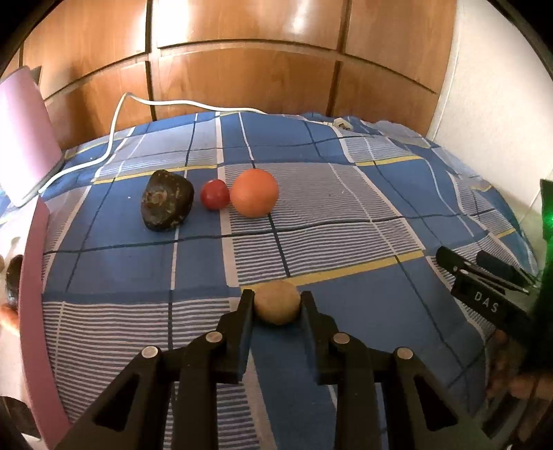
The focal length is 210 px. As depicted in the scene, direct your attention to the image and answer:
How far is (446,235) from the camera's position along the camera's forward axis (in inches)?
7.24

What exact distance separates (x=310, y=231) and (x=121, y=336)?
0.505 ft

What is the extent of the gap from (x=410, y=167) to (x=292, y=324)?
280 millimetres

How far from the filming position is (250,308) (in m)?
0.099

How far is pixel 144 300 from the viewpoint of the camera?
11.2 cm

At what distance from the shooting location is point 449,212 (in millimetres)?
221

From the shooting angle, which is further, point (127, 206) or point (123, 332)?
point (127, 206)

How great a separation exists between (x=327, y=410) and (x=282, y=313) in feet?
0.192

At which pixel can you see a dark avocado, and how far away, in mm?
[166, 200], 143 mm

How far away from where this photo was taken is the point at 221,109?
32.0cm

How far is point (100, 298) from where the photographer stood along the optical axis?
0.104 metres

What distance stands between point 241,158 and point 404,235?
196mm

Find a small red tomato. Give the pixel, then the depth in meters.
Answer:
[215,195], 0.159 meters

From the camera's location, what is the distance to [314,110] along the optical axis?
40.9cm

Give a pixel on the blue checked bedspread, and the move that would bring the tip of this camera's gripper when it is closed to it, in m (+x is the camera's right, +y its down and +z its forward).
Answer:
(346, 214), offset (0.065, -0.059, 0.055)

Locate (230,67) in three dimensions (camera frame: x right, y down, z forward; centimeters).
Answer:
(-8.6, -33.3, 30.0)

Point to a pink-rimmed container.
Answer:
[31,294]

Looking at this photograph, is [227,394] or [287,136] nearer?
[227,394]

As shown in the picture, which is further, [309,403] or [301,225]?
[301,225]

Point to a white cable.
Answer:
(112, 133)

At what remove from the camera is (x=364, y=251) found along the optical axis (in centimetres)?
15.7

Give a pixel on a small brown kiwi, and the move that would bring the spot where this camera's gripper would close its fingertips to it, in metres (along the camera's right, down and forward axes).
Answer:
(277, 302), offset (0.001, -0.004, -0.027)

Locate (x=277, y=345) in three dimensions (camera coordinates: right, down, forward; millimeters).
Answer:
(1, 55, 104)
